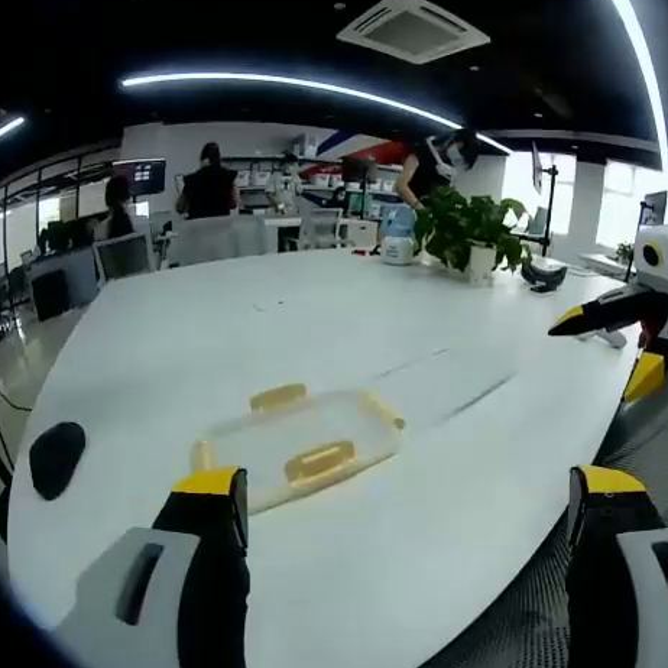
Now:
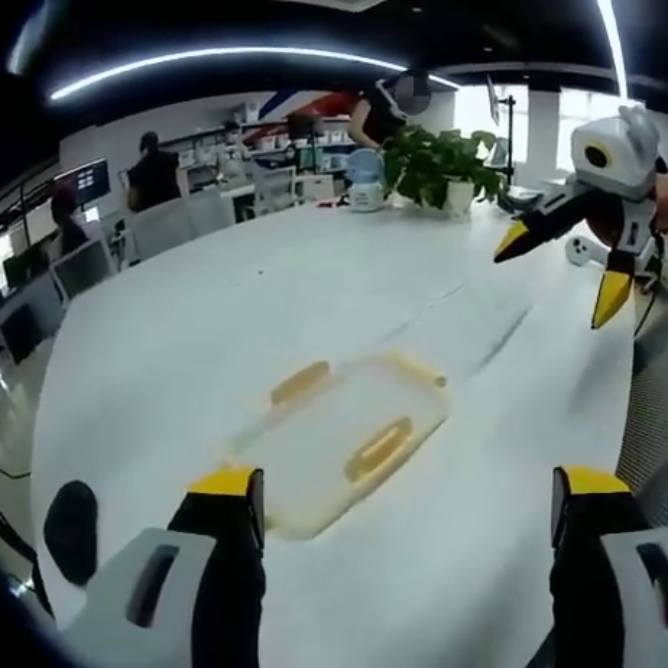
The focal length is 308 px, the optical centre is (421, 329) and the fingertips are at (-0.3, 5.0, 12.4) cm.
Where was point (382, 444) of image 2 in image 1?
[322, 456]
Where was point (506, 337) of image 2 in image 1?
[479, 398]
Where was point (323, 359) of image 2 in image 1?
[302, 382]
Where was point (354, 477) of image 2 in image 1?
[293, 477]
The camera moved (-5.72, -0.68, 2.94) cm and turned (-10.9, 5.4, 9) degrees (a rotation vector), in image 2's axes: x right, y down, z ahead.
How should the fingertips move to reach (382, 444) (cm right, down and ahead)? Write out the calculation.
Same point in image 1: (322, 456)
Lens distortion: too large to triangulate
Depth ~ 18.7 cm
Right of the camera ~ -2.5 cm
Down from the camera ~ 7.4 cm
From the fingertips = (right, down, depth) - fingertips = (-2.5, 7.4, 18.7) - (-0.3, 5.0, 12.4) = (-2.2, 2.4, 6.3) cm
Between the fingers? no
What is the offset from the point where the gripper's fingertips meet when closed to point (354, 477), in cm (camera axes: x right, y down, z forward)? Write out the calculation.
Same point in image 1: (293, 477)
Lens distortion: too large to triangulate
Depth ~ 17.7 cm
Right of the camera ~ -4.3 cm
Down from the camera ~ 9.5 cm
From the fingertips = (right, down, depth) - fingertips = (-4.3, 9.5, 17.7) - (-0.3, 5.0, 12.4) = (-4.0, 4.5, 5.3) cm
Between the fingers? no
